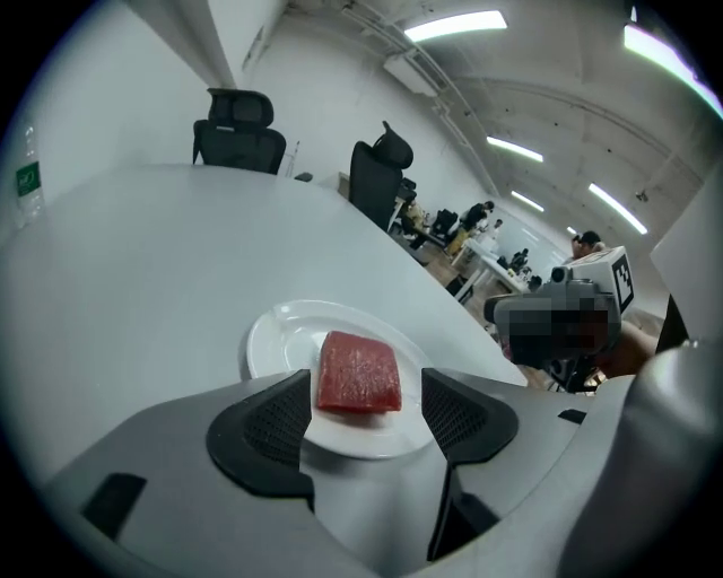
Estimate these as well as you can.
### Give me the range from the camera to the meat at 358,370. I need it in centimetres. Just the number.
12.1

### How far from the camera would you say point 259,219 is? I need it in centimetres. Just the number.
28.0

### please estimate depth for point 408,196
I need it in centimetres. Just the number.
309.7

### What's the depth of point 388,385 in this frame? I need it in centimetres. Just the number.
12.0

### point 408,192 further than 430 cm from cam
no

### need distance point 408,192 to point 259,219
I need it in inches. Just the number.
135.4

